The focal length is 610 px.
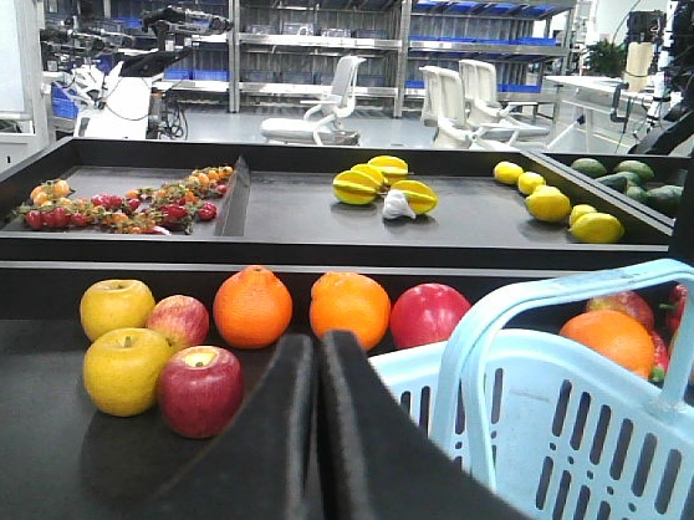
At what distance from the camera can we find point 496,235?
1137 millimetres

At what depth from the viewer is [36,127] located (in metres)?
1.28

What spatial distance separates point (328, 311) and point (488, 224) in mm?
604

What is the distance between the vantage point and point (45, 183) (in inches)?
48.70

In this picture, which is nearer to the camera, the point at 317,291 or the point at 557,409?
the point at 557,409

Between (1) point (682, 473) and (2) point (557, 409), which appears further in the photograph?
(2) point (557, 409)

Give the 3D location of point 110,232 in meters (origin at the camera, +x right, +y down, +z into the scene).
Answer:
(-0.401, -0.047, 1.030)

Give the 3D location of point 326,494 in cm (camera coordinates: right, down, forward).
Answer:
(-0.3, 3.2, 8.6)

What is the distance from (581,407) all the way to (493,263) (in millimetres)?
460

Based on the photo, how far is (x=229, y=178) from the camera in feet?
4.42

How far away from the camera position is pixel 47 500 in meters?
0.47

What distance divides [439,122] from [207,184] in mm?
1903

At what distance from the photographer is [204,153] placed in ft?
4.76

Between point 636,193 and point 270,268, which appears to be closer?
point 270,268

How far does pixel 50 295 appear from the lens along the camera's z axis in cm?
73.4

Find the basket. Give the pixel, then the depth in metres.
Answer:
(580, 447), 0.446 metres

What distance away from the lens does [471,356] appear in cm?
27.9

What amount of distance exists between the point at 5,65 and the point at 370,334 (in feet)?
3.38
